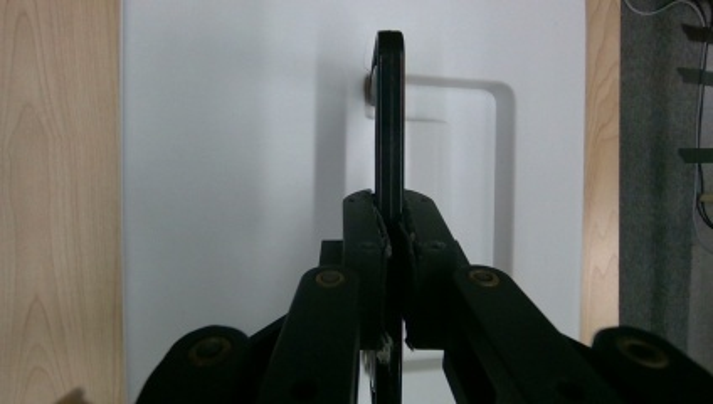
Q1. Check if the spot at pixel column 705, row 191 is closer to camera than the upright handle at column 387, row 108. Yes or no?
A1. no

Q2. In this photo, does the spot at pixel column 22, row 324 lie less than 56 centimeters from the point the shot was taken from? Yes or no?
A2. yes

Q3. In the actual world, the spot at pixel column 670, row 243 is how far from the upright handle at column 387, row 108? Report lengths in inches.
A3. 57.4 inches

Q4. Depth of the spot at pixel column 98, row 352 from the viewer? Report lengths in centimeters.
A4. 24.9 centimeters

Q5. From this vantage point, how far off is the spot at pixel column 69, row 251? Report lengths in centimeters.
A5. 24.3 centimeters

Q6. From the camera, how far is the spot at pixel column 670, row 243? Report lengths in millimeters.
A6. 1150 millimeters

